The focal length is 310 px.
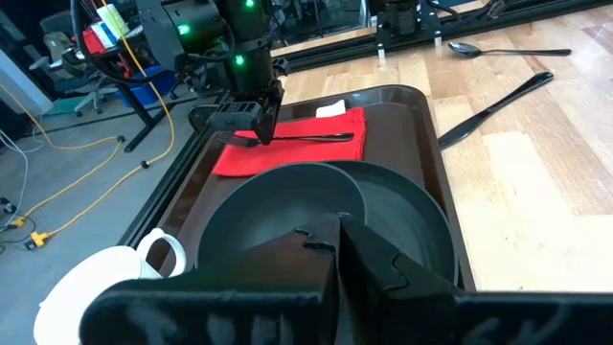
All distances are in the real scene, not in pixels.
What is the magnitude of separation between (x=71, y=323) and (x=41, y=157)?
3.859 m

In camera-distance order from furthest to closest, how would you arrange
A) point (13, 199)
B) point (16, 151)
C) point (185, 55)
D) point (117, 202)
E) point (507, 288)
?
point (16, 151) → point (13, 199) → point (117, 202) → point (185, 55) → point (507, 288)

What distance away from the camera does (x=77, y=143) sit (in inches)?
123.37

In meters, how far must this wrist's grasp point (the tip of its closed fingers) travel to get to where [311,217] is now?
0.192

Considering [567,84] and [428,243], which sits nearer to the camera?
[428,243]

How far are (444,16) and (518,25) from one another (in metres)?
0.134

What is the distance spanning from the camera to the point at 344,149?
0.415 metres

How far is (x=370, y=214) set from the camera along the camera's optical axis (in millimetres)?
318

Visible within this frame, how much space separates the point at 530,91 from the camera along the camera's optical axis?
0.411 meters

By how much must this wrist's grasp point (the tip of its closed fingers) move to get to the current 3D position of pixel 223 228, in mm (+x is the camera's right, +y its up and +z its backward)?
(-90, -31, -181)

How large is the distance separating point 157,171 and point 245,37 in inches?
85.05

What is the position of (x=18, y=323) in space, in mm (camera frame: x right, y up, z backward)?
(-1464, -746, -1554)

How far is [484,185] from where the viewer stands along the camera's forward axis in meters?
0.322

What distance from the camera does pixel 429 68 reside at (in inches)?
20.79

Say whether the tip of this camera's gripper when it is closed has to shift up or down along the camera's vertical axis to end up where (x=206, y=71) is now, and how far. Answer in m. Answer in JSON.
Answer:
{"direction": "up", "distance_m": 0.145}

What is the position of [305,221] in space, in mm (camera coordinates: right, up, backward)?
(-4, -45, -303)

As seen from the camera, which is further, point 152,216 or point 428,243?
point 152,216

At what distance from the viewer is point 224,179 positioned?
45.9cm

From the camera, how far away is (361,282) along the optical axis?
0.248 feet

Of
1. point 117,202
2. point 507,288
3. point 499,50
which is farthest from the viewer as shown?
point 117,202

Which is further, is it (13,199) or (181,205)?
(13,199)

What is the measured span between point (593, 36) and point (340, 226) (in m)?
0.595

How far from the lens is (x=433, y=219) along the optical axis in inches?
10.86

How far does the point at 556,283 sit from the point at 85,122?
433.6cm

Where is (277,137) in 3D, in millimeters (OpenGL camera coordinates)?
(-49, 59, -482)

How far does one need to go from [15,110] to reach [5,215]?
1.930m

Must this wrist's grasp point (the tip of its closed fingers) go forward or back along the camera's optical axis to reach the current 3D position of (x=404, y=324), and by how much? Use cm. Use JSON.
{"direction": "back", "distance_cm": 5.8}
